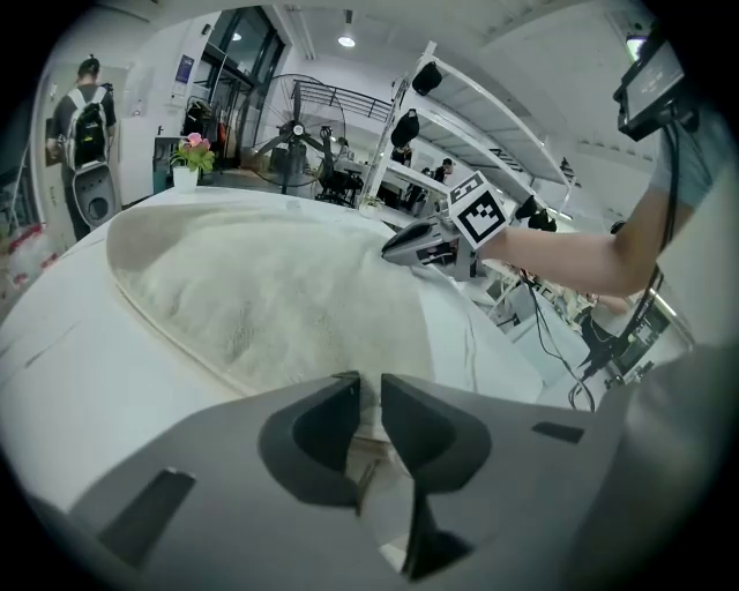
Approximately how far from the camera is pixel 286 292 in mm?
151

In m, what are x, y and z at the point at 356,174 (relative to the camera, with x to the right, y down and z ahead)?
(-0.178, -1.660, 2.192)

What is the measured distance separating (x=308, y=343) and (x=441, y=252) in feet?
0.740

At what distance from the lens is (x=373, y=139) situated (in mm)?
5056

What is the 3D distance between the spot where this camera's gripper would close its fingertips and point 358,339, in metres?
0.035

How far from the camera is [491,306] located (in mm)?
2063

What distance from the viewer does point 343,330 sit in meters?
0.140

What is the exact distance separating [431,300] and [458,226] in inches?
4.16

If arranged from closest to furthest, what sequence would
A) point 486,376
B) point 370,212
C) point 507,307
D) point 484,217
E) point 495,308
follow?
point 486,376 < point 484,217 < point 370,212 < point 507,307 < point 495,308

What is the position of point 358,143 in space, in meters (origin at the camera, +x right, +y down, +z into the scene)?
(-0.370, -5.339, 5.143)

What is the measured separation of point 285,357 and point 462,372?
0.519 feet

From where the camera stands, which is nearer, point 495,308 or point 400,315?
point 400,315

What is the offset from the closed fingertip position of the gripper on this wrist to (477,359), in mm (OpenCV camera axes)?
(114, 23, 61)

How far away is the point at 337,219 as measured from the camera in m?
0.437

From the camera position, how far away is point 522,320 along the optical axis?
1119 millimetres

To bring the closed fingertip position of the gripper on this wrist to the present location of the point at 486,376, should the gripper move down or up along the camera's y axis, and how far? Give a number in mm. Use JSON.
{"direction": "down", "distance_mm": 39}

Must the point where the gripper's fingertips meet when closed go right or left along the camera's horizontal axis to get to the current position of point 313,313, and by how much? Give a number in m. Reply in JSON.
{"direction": "left", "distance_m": 0.055}

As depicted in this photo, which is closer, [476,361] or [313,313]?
[313,313]

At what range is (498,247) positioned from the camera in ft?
0.765

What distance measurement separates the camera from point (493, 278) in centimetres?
225.3

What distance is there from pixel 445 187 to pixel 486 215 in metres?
1.258

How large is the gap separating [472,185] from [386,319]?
0.207 metres

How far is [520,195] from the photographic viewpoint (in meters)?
1.387

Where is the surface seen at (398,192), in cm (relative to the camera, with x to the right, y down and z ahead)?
(45.2, -150.7, 239.8)

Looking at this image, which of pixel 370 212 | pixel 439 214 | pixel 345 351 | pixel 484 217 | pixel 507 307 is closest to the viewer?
pixel 345 351

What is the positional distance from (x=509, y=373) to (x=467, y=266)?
0.172m
